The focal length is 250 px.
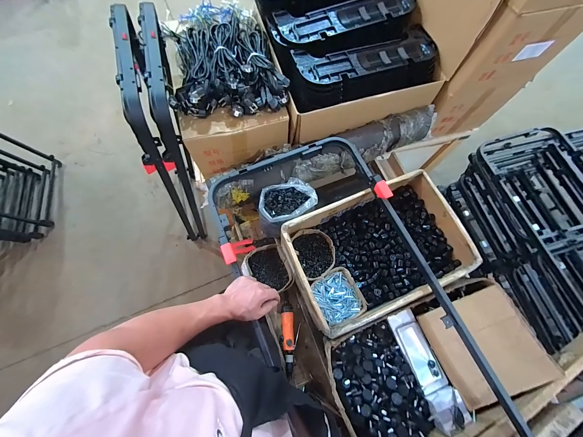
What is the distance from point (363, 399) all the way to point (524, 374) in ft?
1.389

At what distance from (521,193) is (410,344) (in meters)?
1.373

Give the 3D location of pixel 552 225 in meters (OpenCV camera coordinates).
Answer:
(1.542, 0.042, 1.469)

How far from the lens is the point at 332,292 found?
80.6 centimetres

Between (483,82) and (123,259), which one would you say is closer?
(483,82)

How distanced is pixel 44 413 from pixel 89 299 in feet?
5.476

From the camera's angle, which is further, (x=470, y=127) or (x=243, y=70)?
(x=470, y=127)

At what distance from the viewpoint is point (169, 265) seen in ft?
5.071

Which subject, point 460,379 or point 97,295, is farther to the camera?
point 97,295

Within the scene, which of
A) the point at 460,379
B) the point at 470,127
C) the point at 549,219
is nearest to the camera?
the point at 460,379

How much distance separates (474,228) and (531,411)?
1209 millimetres

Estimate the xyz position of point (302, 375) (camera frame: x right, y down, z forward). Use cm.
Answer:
(3.7, 51.1, 80.8)

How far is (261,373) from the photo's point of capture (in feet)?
1.403

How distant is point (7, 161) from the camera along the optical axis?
153.6 centimetres

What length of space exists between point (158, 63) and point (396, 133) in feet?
2.518

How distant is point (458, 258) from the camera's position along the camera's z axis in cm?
80.4

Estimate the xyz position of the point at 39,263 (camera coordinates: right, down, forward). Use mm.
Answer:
(-1517, 269, 1496)

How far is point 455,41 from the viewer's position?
77.2 centimetres

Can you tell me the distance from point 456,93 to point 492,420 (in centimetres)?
96.2

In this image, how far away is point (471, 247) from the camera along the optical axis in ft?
2.458

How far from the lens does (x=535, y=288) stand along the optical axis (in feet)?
3.652

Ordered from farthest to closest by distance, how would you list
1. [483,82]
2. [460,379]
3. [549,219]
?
[549,219]
[483,82]
[460,379]

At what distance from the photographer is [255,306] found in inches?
22.94
